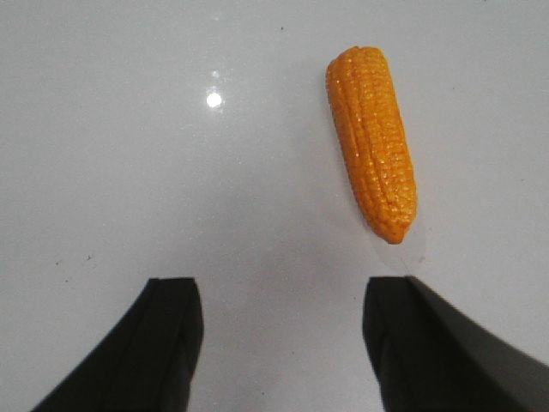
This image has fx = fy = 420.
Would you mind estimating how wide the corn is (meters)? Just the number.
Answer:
0.040
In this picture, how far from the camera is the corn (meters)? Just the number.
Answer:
0.279
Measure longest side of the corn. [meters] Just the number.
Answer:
0.135
